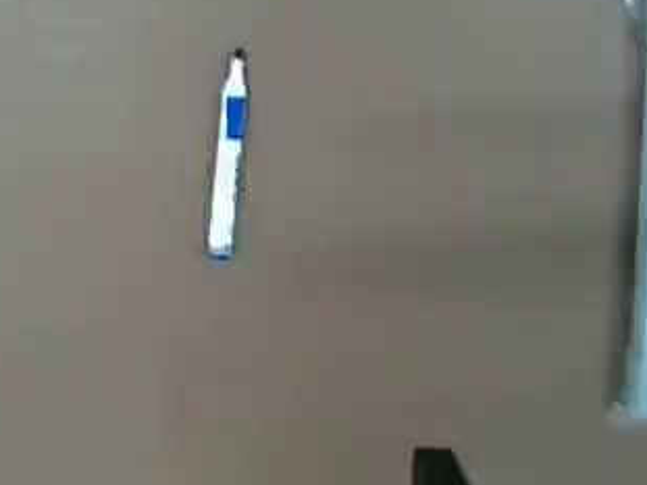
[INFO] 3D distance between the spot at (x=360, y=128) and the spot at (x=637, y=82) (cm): 17.8
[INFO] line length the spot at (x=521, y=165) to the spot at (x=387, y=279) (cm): 11.4
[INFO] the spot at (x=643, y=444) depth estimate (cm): 59.2
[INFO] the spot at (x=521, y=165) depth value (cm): 54.3
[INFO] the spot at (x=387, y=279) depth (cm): 55.1
